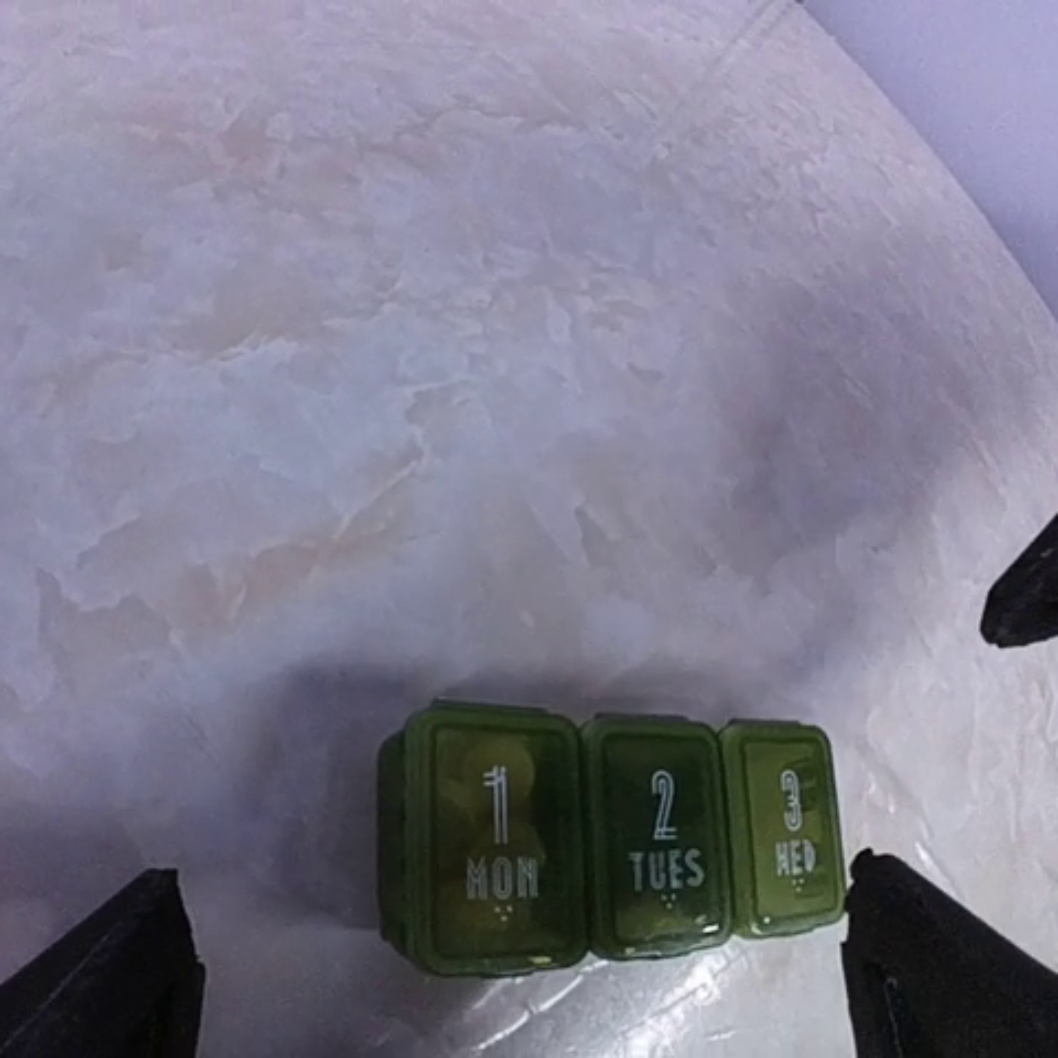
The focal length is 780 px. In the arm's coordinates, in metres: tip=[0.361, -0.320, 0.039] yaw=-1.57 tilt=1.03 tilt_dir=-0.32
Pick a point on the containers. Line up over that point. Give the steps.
Containers: at (607, 836)
Spot straight below the gripper: (490, 915)
Gap right in the picture ~ 0.020 m
Gap up in the picture ~ 0.012 m
Picture right, in the arm's axes = (cos(yaw), sin(yaw)) = (cos(-1.57), sin(-1.57)) = (0.001, -1.000)
Picture up, in the arm's axes = (-sin(yaw), cos(yaw)) = (1.000, 0.001)
Move = gap right * picture right + gap up * picture up = 0.020 * (0.001, -1.000) + 0.012 * (1.000, 0.001) = (0.012, -0.020) m
Target = tip + move = (0.361, -0.320) + (0.012, -0.020) = (0.373, -0.340) m
Distance to move = sqrt(0.012**2 + (-0.020)**2) = 0.023 m
Lined up before the move (within 0.02 m)? 0.023 >= 0.02, so no
